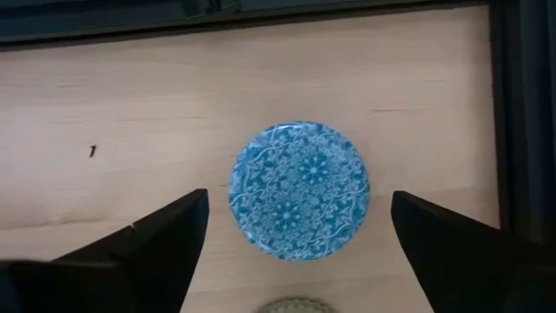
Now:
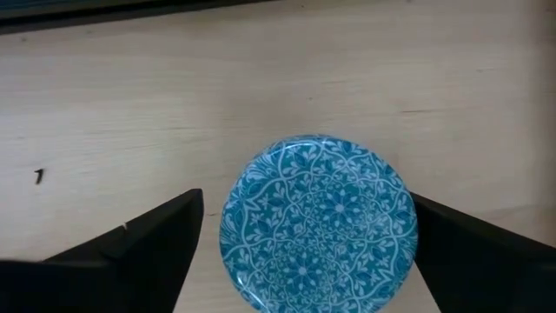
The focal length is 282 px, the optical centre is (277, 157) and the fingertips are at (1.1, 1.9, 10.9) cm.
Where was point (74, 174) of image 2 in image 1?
[118, 150]
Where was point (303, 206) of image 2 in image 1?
[288, 167]
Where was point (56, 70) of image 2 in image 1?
[110, 72]
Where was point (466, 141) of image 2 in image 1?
[420, 135]
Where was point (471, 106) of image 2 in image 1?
[424, 109]
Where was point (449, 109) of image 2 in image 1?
[408, 110]
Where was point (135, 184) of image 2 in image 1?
[165, 159]
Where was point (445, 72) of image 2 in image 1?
[406, 83]
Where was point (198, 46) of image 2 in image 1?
[217, 58]
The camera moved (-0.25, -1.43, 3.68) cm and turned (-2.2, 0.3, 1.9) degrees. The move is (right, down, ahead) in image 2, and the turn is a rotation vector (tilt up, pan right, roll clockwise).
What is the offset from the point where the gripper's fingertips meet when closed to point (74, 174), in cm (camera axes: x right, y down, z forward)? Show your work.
In image 1: (118, 150)
Lens distortion: small
Without the rotation = (118, 150) rotated by (2.2, -0.3, -1.9) degrees = (116, 144)
Disparity in x = 116 - 74 = 42 px
Pixels from centre = 116 - 277 = -161 px
Depth = (focal length * move right - pixels from centre * move ahead) / disparity = (282 * (-0.25) - (-161) * 3.68) / 42 = (-70.5 - (-592.48)) / 42 = 521.98 / 42 = 12.4 cm
Right of the camera = (x - centre x) * depth / focal length = (74 - 277) * 12.4 / 282 = -8.9 cm
Down from the camera = (y - centre y) * depth / focal length = (174 - 157) * 12.4 / 282 = 0.7 cm
From the fingertips = (right, down, depth) - fingertips = (-8.9, 0.7, 12.4) - (1.1, 1.9, 10.9) = (-10.0, -1.2, 1.5) cm
Between the fingers? no
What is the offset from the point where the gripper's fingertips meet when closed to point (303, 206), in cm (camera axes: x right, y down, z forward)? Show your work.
In image 1: (288, 167)
Lens distortion: small
Without the rotation = (288, 167) rotated by (2.2, -0.3, -1.9) degrees = (287, 156)
Disparity in y = 156 - 206 = -50 px
Pixels from centre = 156 - 157 = -1 px
Depth = (focal length * move down - pixels from centre * move ahead) / disparity = (282 * (-1.43) - (-1) * 3.68) / (-50) = (-403.26 - (-3.68)) / (-50) = -399.58 / (-50) = 8.0 cm
Right of the camera = (x - centre x) * depth / focal length = (303 - 277) * 8.0 / 282 = 0.7 cm
Down from the camera = (y - centre y) * depth / focal length = (206 - 157) * 8.0 / 282 = 1.4 cm
From the fingertips = (right, down, depth) - fingertips = (0.7, 1.4, 8.0) - (1.1, 1.9, 10.9) = (-0.4, -0.5, -2.9) cm
Between the fingers? maybe
